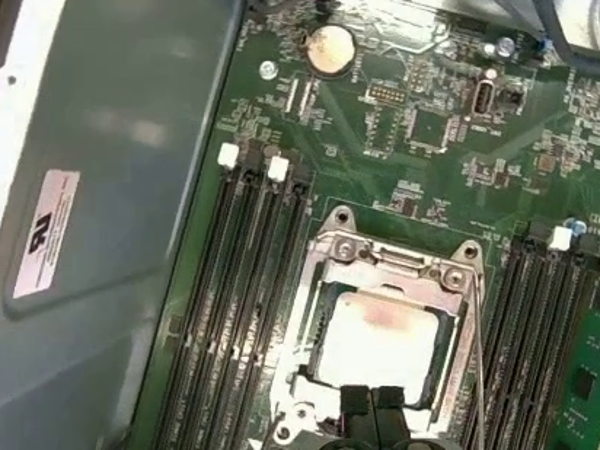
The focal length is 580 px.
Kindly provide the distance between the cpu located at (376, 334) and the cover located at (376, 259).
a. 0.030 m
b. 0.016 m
a
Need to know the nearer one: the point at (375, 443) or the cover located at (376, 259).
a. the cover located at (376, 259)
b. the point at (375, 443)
b
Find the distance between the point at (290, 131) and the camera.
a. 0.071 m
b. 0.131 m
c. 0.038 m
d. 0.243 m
d
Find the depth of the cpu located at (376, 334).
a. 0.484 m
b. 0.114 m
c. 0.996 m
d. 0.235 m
d
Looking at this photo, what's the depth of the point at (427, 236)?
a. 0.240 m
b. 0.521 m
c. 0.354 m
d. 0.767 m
a
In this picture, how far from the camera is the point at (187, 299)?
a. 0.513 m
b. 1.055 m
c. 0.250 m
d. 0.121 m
c
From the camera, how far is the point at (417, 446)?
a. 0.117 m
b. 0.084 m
a
